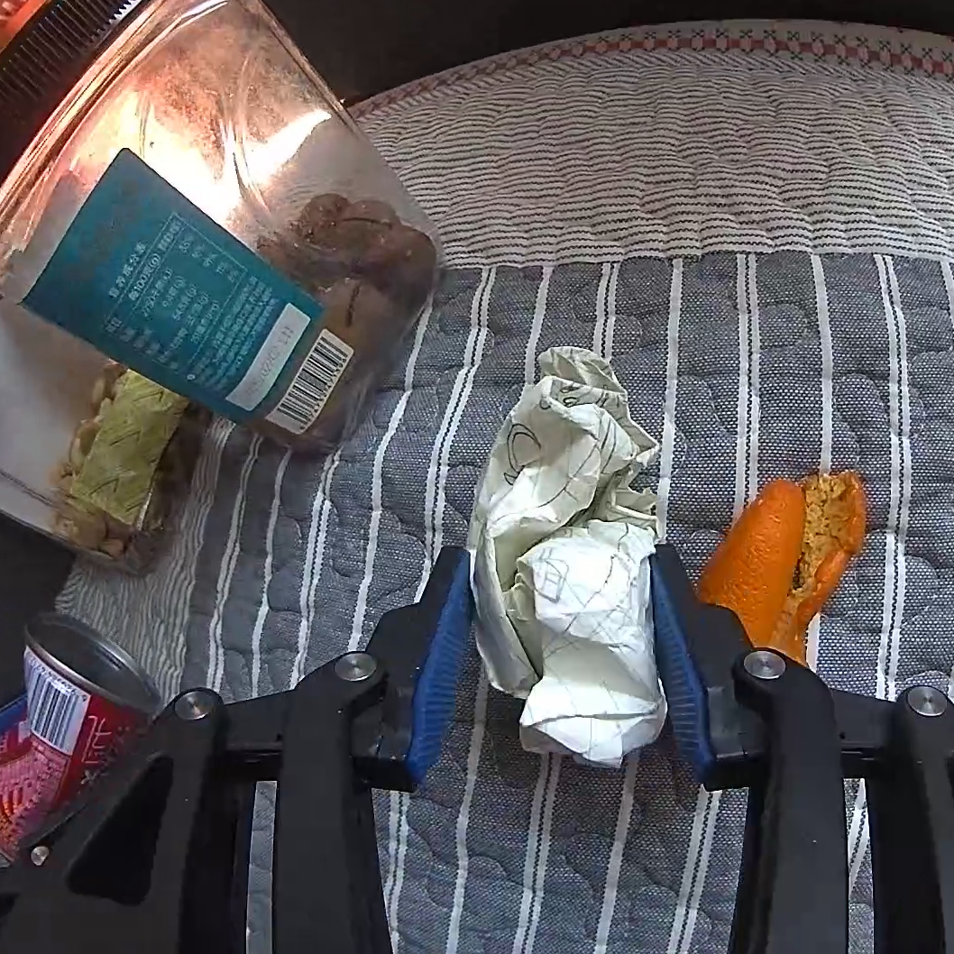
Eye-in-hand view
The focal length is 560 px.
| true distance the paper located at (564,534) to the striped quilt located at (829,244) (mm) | 118 |
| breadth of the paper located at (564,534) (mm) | 39 |
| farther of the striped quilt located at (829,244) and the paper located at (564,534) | striped quilt |
